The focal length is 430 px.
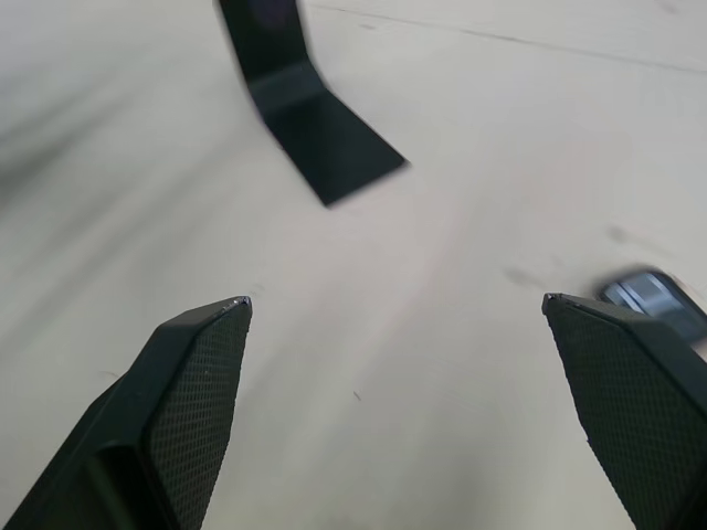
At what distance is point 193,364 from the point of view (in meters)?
0.070

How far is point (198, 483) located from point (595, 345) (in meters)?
0.075

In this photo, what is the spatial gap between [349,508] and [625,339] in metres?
0.078

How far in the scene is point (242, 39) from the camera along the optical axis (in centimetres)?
27.3

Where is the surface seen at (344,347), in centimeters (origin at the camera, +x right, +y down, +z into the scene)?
(-0.4, 3.3, 16.8)

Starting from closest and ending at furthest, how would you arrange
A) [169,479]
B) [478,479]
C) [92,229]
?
[169,479] → [478,479] → [92,229]

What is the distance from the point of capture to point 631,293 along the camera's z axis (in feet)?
0.528

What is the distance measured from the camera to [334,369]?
161 millimetres

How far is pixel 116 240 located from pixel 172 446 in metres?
0.201

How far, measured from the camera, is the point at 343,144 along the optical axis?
0.248m

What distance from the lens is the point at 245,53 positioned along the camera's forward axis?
0.917 feet

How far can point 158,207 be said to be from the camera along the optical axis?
0.792 feet

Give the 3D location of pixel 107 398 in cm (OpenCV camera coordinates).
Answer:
(-3.6, 2.0, 6.3)

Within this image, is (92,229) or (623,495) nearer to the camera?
(623,495)

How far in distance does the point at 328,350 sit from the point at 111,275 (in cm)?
12.5

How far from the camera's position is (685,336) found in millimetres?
149

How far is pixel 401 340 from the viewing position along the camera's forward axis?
16.6cm

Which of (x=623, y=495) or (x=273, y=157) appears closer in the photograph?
(x=623, y=495)

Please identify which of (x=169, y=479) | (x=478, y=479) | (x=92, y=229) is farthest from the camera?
(x=92, y=229)

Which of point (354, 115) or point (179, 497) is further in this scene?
point (354, 115)

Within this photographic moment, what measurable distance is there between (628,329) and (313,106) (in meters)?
0.240

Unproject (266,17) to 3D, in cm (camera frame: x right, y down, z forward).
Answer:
(-5.5, -15.5, 27.1)
